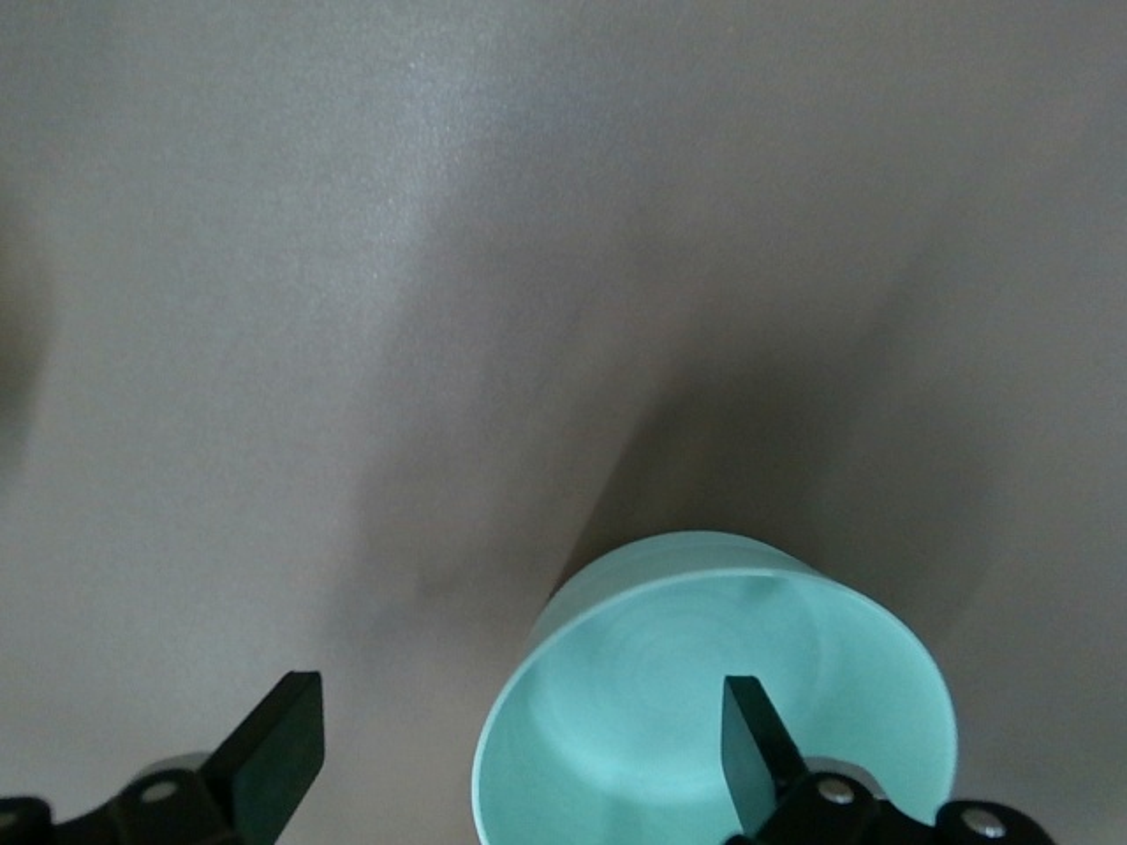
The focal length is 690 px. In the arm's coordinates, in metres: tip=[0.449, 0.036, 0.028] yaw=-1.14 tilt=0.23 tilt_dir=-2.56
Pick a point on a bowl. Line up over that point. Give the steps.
Bowl: pixel (689, 689)
Where the gripper would land: (528, 607)
Error right in the picture ≈ 0.048 m
Error up in the picture ≈ -0.031 m
Picture right, in the arm's axes = (cos(yaw), sin(yaw)) = (cos(-1.14), sin(-1.14)) = (0.418, -0.909)
Picture up, in the arm's axes = (-sin(yaw), cos(yaw)) = (0.909, 0.418)
Move = error right × picture right + error up × picture up = 0.048 × (0.418, -0.909) + (-0.031) × (0.909, 0.418) = (-0.008, -0.057) m
New position = tip + move = (0.449, 0.036) + (-0.008, -0.057) = (0.441, -0.021) m
Length of the move = √((-0.008)² + (-0.057)²) = 0.058 m
Lined up to begin with (within 0.02 m)? 0.058 ≥ 0.02, so no
